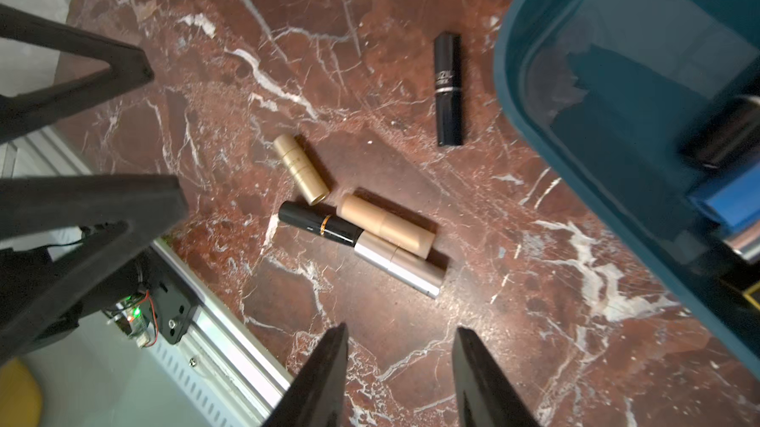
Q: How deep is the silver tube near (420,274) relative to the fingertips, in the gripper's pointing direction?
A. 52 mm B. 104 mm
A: B
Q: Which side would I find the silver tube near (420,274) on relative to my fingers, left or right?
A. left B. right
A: B
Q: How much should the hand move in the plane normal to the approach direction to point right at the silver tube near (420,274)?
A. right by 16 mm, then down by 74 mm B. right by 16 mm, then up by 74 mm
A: A
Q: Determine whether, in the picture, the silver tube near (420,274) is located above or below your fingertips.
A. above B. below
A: A
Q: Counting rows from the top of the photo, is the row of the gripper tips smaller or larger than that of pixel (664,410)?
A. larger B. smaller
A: B
